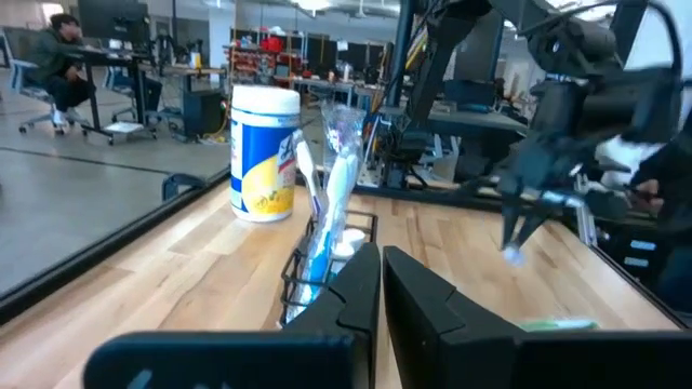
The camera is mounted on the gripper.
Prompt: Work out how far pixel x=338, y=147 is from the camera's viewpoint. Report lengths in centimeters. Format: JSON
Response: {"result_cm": 25.1}

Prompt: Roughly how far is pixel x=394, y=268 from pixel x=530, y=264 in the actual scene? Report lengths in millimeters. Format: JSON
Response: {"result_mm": 509}

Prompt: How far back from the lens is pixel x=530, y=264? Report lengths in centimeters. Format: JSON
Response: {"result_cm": 51.9}

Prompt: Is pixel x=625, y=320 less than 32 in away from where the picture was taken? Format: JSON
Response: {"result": true}

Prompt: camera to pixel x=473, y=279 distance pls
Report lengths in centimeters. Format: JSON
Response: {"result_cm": 46.6}

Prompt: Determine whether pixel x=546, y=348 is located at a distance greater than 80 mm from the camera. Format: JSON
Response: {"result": false}

